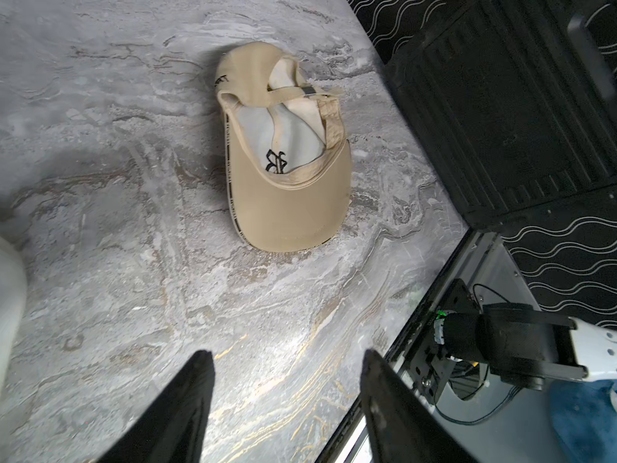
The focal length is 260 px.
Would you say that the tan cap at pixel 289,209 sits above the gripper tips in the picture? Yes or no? Yes.
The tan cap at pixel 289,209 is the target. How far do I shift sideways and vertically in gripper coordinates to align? Right: 2 mm, down: 50 mm.
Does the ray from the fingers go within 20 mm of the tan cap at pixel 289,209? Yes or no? No.
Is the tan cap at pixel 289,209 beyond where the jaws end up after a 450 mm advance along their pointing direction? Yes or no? No.
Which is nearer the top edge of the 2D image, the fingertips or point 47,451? The fingertips.
